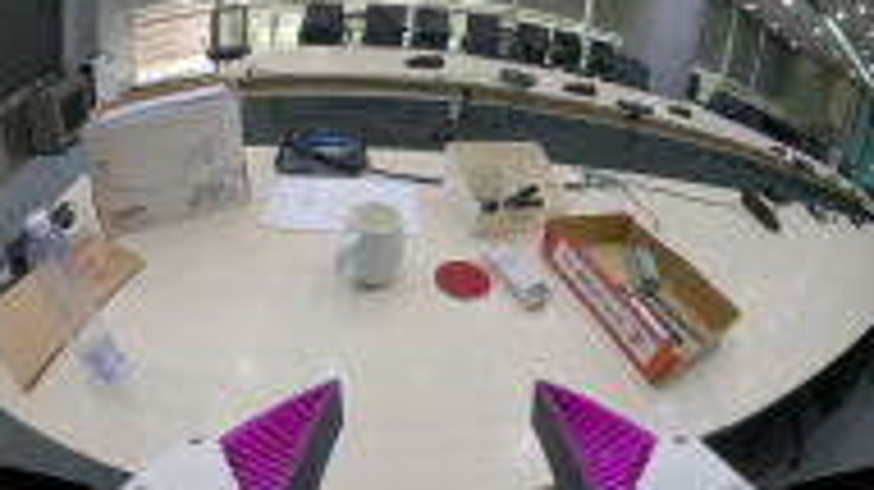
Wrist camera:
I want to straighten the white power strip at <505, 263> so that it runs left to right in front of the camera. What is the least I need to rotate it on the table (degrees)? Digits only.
57

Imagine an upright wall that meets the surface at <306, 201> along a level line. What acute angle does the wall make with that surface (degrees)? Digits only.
89

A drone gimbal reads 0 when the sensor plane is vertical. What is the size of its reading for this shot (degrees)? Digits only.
35

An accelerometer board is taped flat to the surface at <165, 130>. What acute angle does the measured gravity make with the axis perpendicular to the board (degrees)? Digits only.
89

